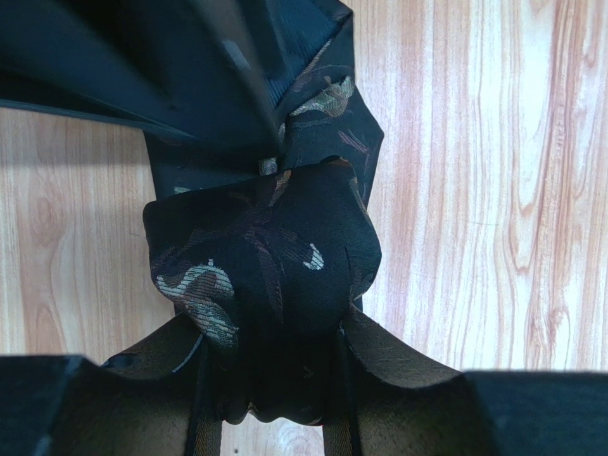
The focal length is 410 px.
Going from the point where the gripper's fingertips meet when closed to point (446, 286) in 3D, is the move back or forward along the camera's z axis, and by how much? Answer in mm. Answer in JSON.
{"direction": "forward", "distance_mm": 21}

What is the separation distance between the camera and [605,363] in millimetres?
182

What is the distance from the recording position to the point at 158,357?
7.5cm

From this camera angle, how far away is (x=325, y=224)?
0.359 feet

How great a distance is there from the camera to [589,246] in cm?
17.5

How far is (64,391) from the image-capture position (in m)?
0.035

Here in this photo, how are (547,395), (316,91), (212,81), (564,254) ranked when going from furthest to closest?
1. (564,254)
2. (316,91)
3. (212,81)
4. (547,395)

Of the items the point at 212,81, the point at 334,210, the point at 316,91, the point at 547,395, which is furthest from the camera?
the point at 316,91

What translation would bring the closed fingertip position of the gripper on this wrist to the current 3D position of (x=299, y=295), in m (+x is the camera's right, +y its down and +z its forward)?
(0.009, -0.004, -0.045)

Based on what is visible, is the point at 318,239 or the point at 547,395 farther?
the point at 318,239

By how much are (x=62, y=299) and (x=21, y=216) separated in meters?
0.035

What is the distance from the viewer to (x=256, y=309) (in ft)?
0.329

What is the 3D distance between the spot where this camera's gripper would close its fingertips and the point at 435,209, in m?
0.069

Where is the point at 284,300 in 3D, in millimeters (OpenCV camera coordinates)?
(-5, 18, 102)

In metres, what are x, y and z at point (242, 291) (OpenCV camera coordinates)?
(-0.015, 0.015, 0.098)

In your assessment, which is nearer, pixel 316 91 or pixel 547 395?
pixel 547 395

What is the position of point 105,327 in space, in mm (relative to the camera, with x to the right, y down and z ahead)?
(-78, 39, 156)

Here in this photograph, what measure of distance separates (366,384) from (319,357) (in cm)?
4.3

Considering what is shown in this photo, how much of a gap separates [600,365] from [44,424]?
21.4 centimetres

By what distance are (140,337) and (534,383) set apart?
0.152 m

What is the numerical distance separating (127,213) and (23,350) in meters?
0.069

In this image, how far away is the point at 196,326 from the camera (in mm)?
94

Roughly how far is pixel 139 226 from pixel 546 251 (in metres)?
0.163

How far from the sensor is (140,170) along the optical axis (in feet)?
0.494

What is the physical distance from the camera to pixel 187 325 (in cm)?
9.4

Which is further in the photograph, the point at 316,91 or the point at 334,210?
the point at 316,91

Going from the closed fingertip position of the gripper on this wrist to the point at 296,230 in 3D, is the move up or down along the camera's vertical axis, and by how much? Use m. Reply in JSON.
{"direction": "up", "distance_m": 0.020}
